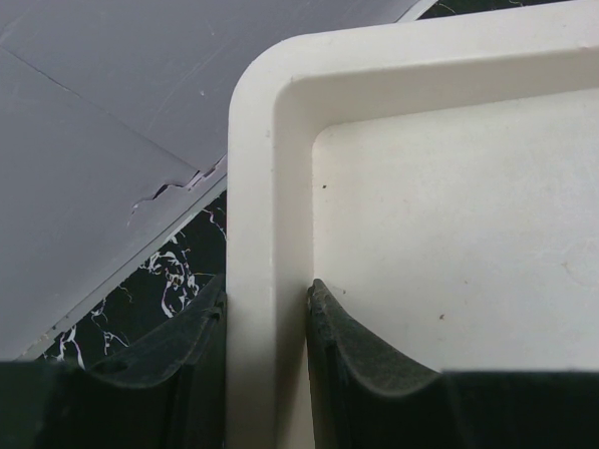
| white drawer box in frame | yes |
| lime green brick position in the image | not visible |
